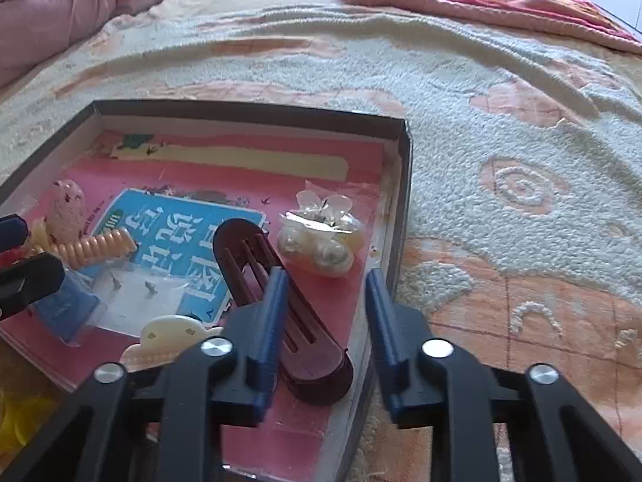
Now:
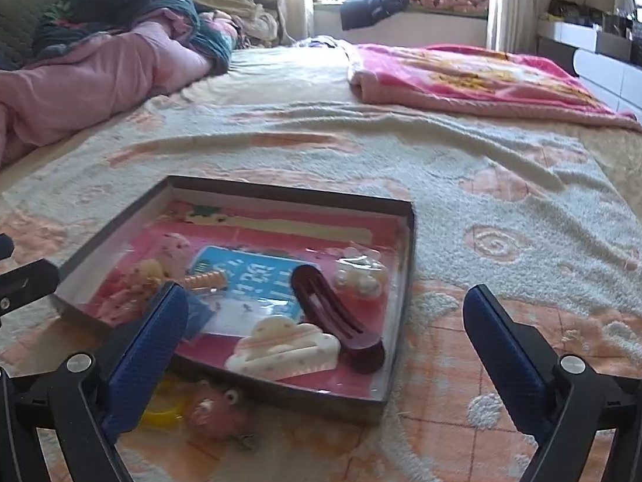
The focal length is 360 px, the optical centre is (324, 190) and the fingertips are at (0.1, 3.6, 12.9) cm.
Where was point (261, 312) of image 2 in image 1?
[168, 297]
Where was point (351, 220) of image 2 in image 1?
[321, 145]
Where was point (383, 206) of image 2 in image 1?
[366, 125]
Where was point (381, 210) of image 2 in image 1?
[362, 131]
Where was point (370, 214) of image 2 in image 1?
[348, 136]
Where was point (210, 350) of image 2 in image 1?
[91, 355]
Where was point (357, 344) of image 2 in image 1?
[301, 368]
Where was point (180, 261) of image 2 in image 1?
[70, 220]
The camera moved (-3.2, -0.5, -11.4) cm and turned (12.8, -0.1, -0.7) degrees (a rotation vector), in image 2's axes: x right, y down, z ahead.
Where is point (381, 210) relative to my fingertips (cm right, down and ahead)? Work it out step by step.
In image 1: (362, 131)
Lens distortion: small
Corrected for the turn = (362, 131) rotated by (-12.8, 0.1, 0.7) degrees = (362, 212)
Disparity in x = 362 - 381 = -19 px
Pixels from centre = 362 - 324 = 38 px
Depth = (focal length · move right - pixels from centre · move ahead) / disparity = (360 · (-3.2) - 38 · (-11.4)) / (-19) = (-1152 - (-433.2)) / (-19) = -718.8 / (-19) = 37.8 cm
Right of the camera = (x - centre x) · depth / focal length = (381 - 324) · 37.8 / 360 = 6.0 cm
Down from the camera = (y - centre y) · depth / focal length = (210 - 190) · 37.8 / 360 = 2.1 cm
From the fingertips = (right, down, depth) - fingertips = (6.0, 2.1, 37.8) - (0.1, 3.6, 12.9) = (5.9, -1.5, 24.9) cm
Is that point where the fingertips would close? no
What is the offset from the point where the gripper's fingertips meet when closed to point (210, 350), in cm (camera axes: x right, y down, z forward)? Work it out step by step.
In image 1: (91, 355)
Lens distortion: too large to triangulate
Depth ≈ 23.7 cm
Right of the camera ≈ -8.5 cm
Down from the camera ≈ 11.7 cm
From the fingertips = (right, down, depth) - fingertips = (-8.5, 11.7, 23.7) - (0.1, 3.6, 12.9) = (-8.6, 8.1, 10.8) cm
Is that point where the fingertips would close? no
